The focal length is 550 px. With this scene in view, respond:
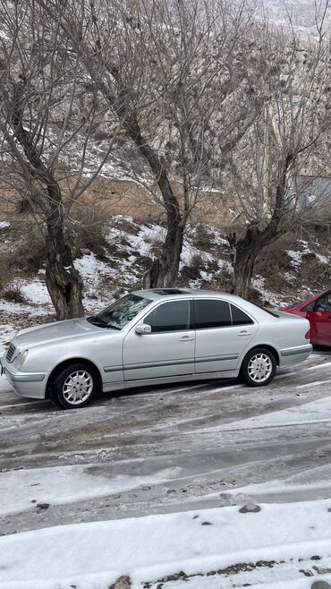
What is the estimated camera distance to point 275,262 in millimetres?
24125

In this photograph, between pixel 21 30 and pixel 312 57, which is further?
pixel 312 57

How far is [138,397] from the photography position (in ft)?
24.1

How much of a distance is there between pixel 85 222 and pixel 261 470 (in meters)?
15.0

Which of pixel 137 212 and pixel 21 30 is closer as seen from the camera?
pixel 21 30

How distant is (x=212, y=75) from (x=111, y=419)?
893 centimetres

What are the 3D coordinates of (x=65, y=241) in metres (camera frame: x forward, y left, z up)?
(12.40, 2.26, 1.20)

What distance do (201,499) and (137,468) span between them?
0.84m

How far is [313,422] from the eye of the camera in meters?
6.27

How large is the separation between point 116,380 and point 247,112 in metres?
9.52

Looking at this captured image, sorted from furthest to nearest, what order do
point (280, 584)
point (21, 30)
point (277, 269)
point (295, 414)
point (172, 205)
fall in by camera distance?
point (277, 269) > point (172, 205) > point (21, 30) > point (295, 414) > point (280, 584)

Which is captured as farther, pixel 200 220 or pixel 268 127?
pixel 200 220

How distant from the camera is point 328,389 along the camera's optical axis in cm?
784

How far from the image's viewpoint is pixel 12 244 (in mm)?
19516

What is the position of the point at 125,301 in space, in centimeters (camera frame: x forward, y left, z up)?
(822, 60, -10)

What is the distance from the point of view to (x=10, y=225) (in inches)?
826

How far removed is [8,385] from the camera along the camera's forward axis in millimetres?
8070

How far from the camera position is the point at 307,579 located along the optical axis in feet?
10.5

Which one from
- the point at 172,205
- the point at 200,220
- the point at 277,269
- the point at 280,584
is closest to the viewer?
the point at 280,584

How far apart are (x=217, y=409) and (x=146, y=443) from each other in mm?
1499

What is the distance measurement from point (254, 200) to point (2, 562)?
12.7m

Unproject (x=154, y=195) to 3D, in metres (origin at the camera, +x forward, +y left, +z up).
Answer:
(12.27, 0.25, 2.21)

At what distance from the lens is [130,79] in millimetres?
11062
